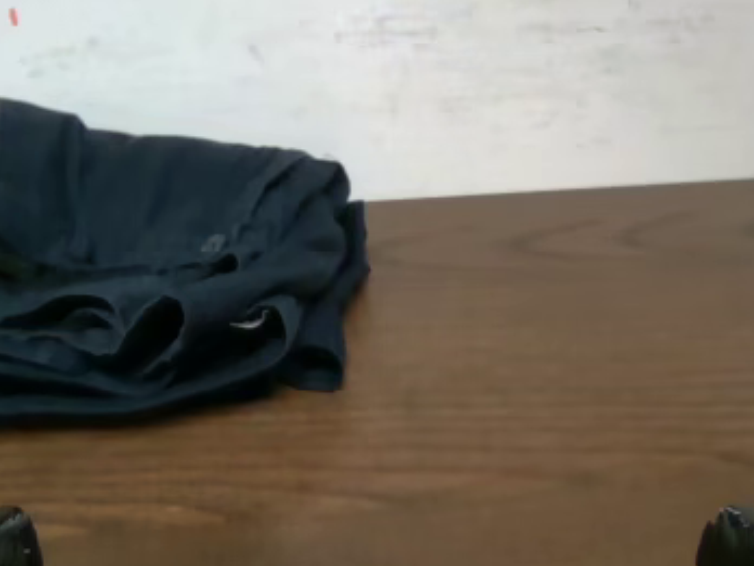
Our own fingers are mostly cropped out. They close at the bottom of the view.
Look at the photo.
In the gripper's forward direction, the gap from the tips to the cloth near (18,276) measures 28.9 cm.
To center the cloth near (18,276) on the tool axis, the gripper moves 20.1 cm to the left and 9.2 cm down.
